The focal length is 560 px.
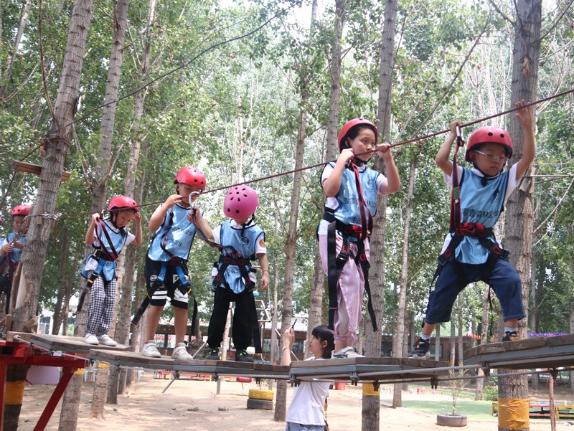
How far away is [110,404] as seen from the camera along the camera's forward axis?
758 inches

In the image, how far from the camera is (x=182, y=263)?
6238 millimetres

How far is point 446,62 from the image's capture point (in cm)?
1677

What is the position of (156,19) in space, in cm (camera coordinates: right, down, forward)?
(-413, -621, 1769)

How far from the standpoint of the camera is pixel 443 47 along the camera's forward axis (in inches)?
670

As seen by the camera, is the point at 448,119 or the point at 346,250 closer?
the point at 346,250

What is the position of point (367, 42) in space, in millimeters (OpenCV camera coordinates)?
(2128, -4558, 14703)

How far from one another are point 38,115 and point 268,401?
1343cm

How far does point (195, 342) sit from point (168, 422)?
396 inches

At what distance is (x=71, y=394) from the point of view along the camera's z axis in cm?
1108

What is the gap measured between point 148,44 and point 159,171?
7.07m

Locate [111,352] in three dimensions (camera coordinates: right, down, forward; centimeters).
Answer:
(-173, 135, 549)

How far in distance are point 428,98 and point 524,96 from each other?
32.9 ft

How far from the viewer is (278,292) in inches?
1828

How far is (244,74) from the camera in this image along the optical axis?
129 feet

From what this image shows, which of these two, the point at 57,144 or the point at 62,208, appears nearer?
the point at 57,144

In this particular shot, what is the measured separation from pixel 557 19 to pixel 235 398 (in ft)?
73.1

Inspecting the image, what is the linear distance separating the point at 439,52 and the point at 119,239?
13.1 m

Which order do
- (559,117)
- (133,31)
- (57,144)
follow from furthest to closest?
(133,31), (559,117), (57,144)

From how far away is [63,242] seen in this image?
1043 inches

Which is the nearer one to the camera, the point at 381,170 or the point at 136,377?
the point at 381,170

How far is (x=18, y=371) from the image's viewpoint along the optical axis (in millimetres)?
8891

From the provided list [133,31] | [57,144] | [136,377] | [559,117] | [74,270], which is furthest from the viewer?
[136,377]
